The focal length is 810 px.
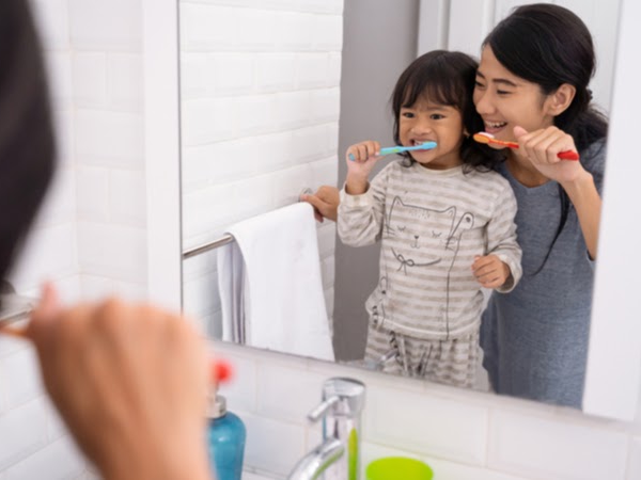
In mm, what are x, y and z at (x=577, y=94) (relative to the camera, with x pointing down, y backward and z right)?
(-156, -865, 276)

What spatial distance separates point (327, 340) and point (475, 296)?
8.2 inches

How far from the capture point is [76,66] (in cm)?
115

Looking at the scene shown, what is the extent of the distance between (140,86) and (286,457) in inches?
21.4

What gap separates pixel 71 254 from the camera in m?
1.21

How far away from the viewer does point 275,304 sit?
110 centimetres

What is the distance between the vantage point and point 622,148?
2.74 feet

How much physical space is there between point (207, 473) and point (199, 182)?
2.32 feet

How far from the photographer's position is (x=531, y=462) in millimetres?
949

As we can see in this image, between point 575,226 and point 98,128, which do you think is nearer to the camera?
point 575,226

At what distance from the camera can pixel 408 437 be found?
1.00m

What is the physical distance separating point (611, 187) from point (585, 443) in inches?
11.6

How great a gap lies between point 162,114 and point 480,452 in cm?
60

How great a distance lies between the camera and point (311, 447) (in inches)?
42.0

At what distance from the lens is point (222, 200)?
1110mm

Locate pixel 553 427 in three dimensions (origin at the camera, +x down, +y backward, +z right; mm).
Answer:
(216, -929, 269)

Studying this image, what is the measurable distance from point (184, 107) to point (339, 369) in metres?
0.41

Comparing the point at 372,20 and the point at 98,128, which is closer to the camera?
the point at 372,20

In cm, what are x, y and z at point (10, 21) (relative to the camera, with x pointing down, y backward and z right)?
(-10, -36, -14)

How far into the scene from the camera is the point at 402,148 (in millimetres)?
966
